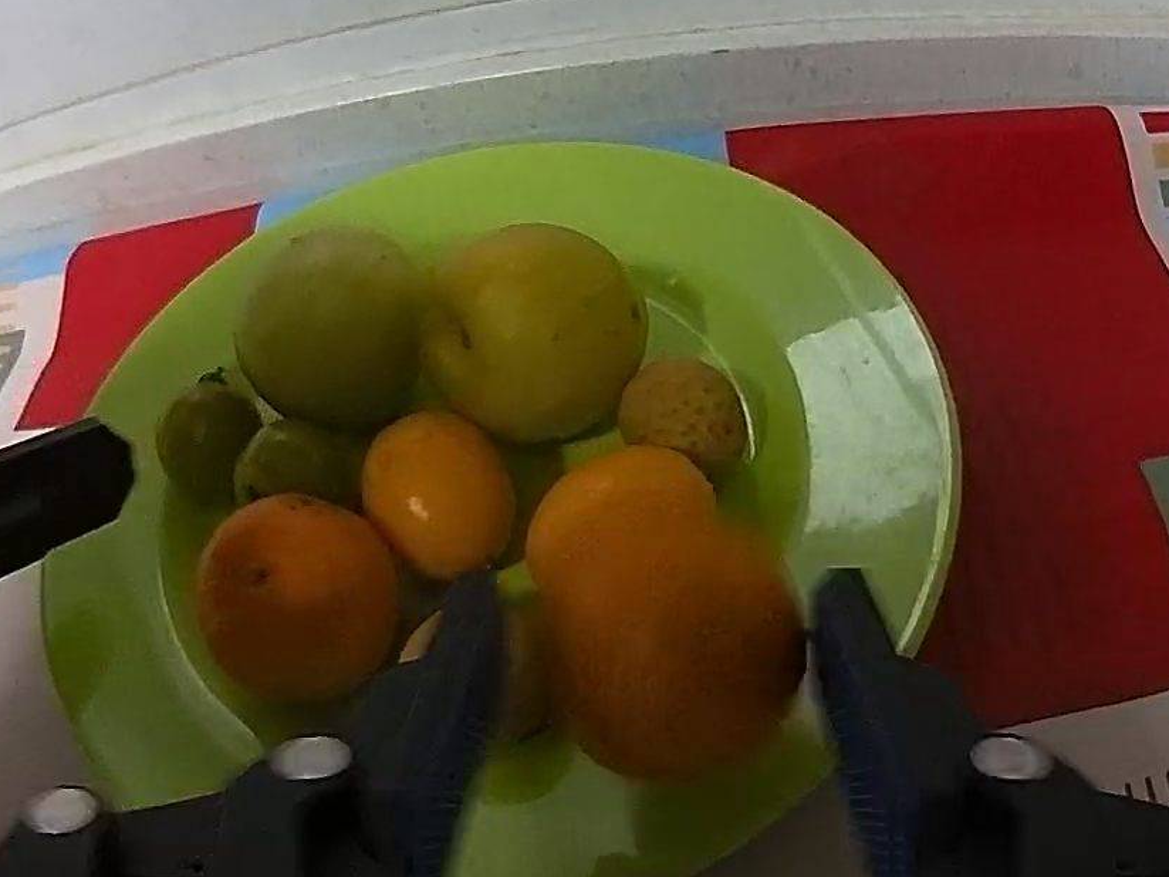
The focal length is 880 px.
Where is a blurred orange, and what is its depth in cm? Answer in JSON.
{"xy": [668, 641], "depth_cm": 9.8}
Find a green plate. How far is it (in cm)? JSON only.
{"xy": [871, 373], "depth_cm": 18.9}
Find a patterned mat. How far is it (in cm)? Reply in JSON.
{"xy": [1071, 287], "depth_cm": 22.1}
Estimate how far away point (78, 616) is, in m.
0.162
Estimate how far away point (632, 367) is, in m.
0.187
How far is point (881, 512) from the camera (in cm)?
16.5
